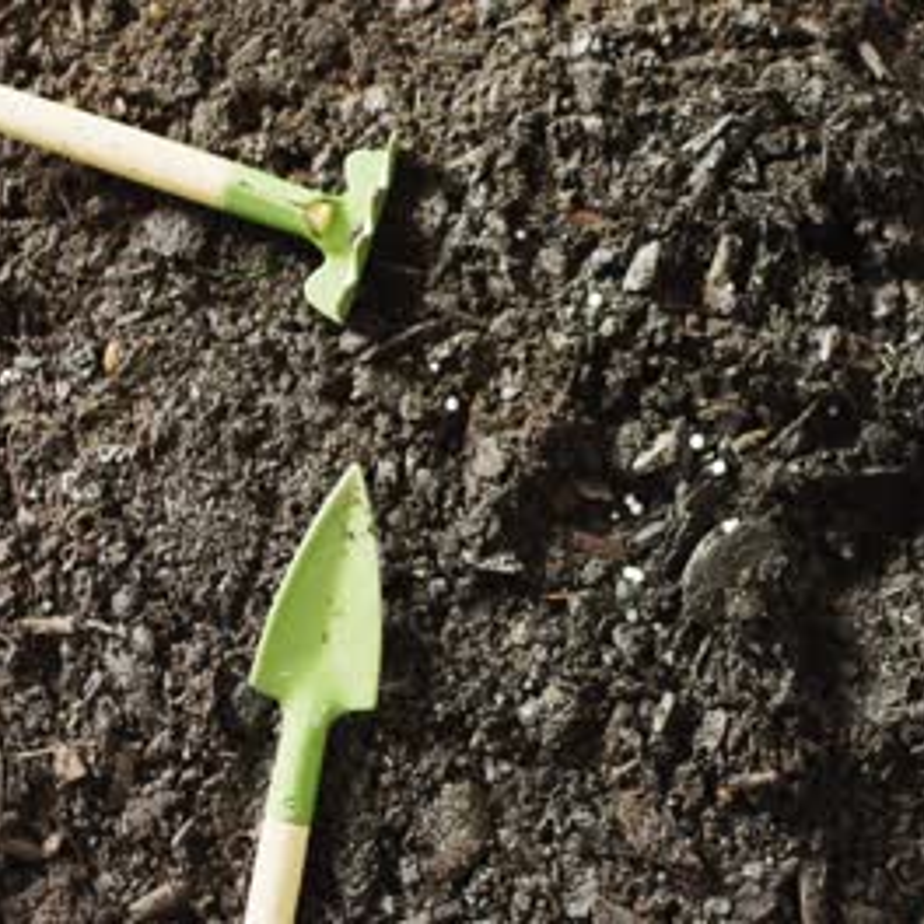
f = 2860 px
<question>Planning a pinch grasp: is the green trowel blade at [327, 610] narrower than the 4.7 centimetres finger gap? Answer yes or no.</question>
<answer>Yes.</answer>
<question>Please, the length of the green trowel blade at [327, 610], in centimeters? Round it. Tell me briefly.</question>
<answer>The physical length of the green trowel blade at [327, 610] comes to roughly 6 centimetres.</answer>
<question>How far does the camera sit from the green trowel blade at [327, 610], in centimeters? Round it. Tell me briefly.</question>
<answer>Along the camera's viewing axis, the green trowel blade at [327, 610] is 71 centimetres out.</answer>
